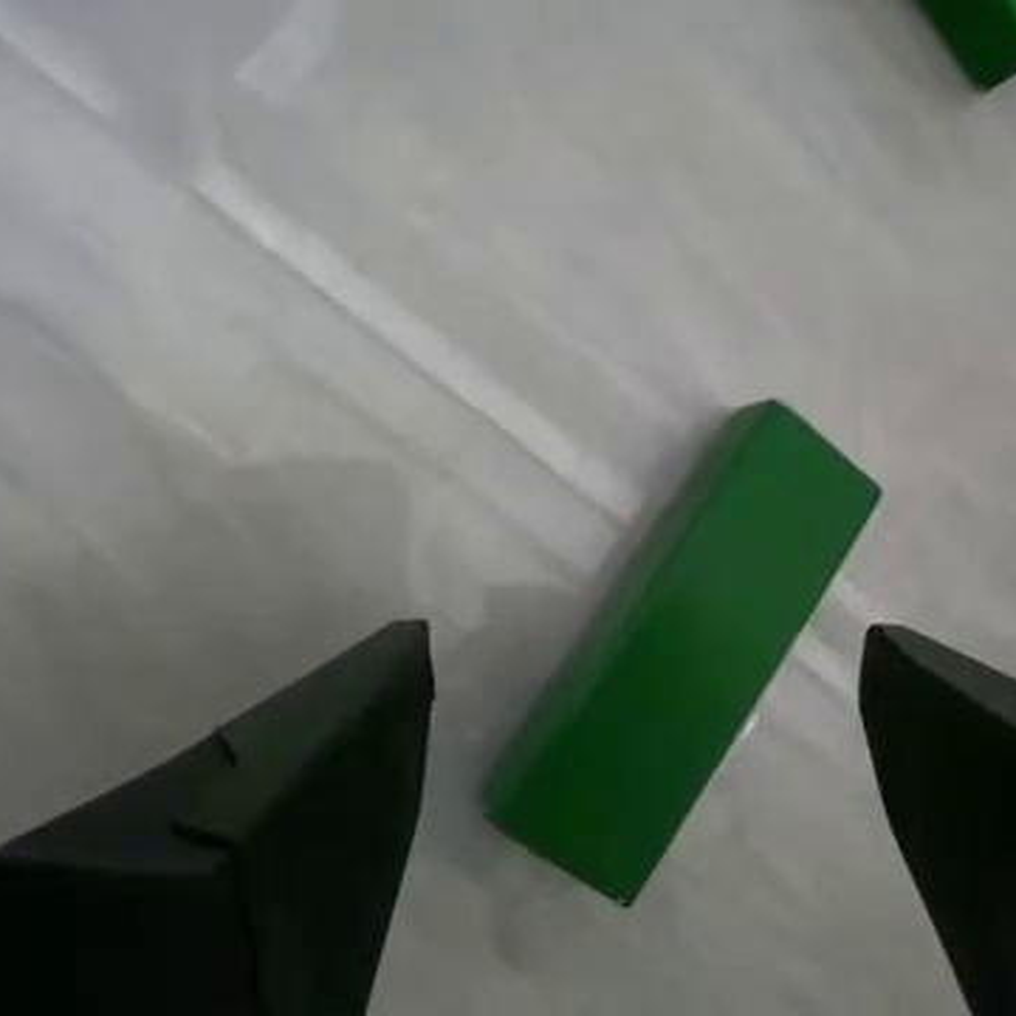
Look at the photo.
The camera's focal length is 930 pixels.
<question>What does the green bar at (x=687, y=692) measure across in millimeters?</question>
<answer>Roughly 27mm</answer>
<question>Work out how long the green bar at (x=687, y=692) is. [millimeters]</question>
<answer>Roughly 74mm</answer>
